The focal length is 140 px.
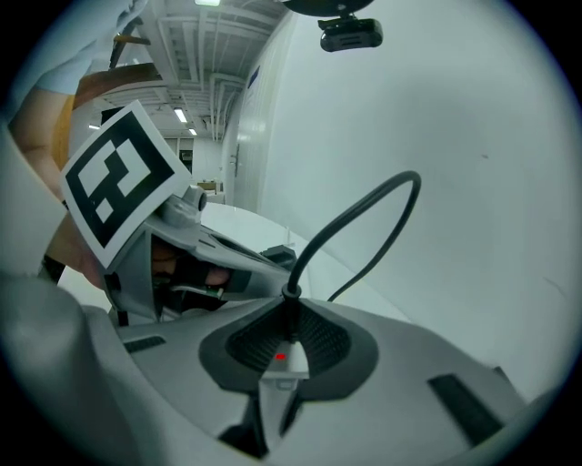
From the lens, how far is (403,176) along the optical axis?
6.9cm

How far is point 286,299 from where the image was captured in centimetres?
9.2

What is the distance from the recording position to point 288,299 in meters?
0.092

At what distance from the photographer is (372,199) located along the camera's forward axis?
7.4cm
